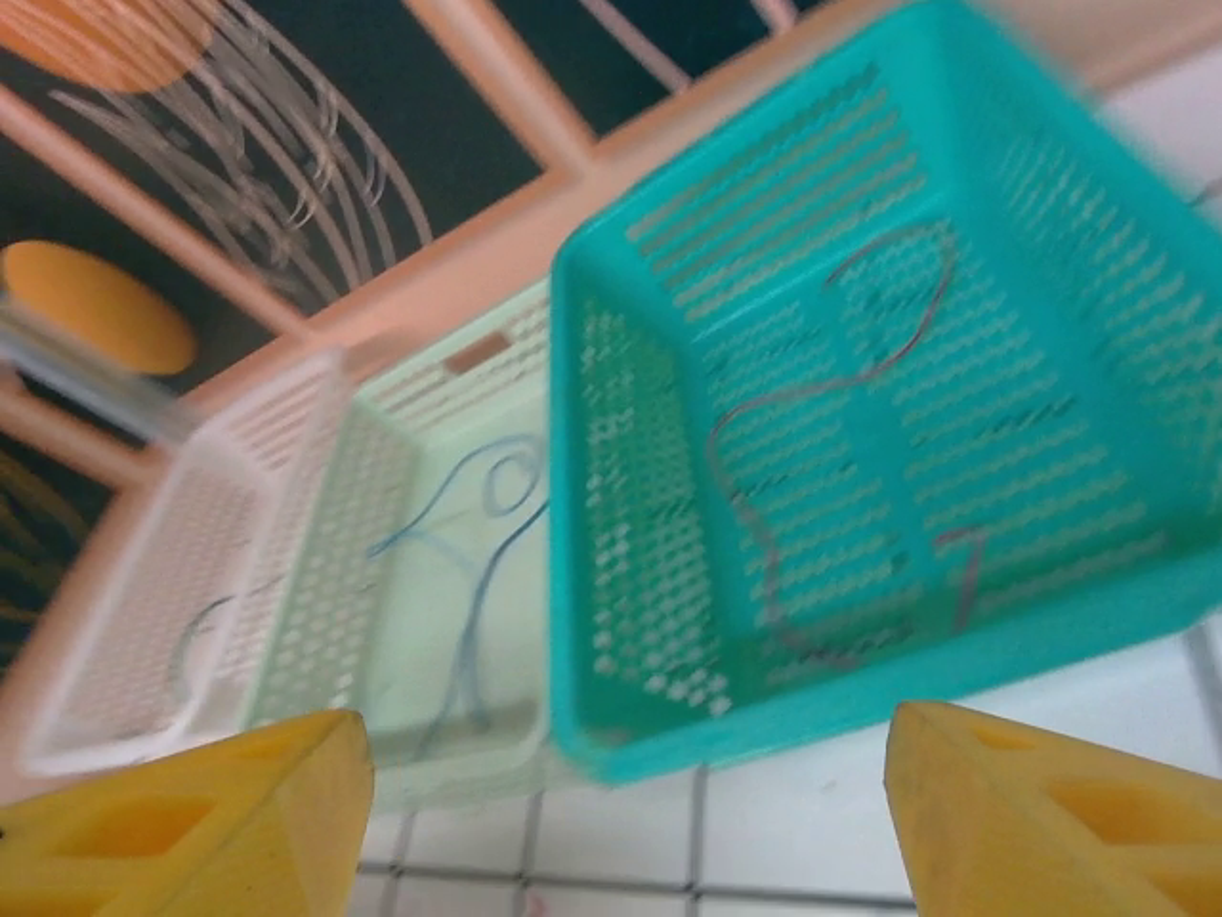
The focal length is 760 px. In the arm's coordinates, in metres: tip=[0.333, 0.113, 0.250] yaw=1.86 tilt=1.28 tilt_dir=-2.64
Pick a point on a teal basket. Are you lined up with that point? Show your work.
Teal basket: pixel (990, 514)
Where the gripper would land if lowered vertically: below the picture
Error right in the picture ≈ 0.036 m
Error up in the picture ≈ 0.169 m
Picture right, in the arm's axes = (cos(yaw), sin(yaw)) = (cos(1.86), sin(1.86)) = (-0.285, 0.958)
Picture up, in the arm's axes = (-sin(yaw), cos(yaw)) = (-0.958, -0.285)
Move = error right * picture right + error up * picture up = 0.036 * (-0.285, 0.958) + 0.169 * (-0.958, -0.285) = (-0.172, -0.014) m
New position = tip + move = (0.333, 0.113) + (-0.172, -0.014) = (0.161, 0.099) m
Distance to move = sqrt((-0.172)^2 + (-0.014)^2) = 0.173 m
Lined up (within 0.02 m)? 0.173 >= 0.02, so no
